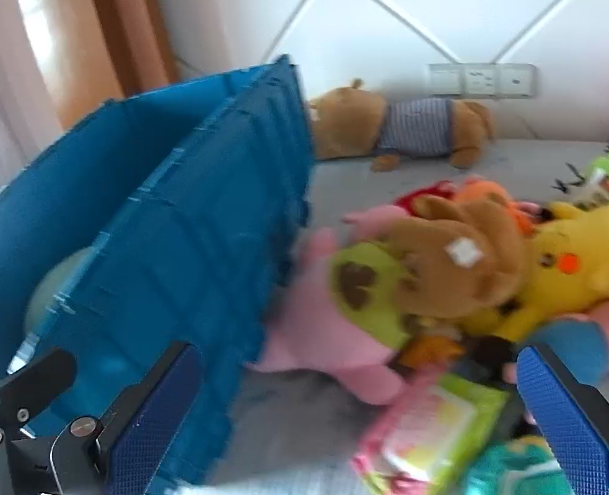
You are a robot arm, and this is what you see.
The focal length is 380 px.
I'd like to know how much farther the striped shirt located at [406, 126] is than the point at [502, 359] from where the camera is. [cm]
35.7
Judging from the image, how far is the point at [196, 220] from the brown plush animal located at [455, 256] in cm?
22.1
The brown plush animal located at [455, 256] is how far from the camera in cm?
30.0
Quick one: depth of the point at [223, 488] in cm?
38.0
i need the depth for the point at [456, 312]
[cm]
32.6
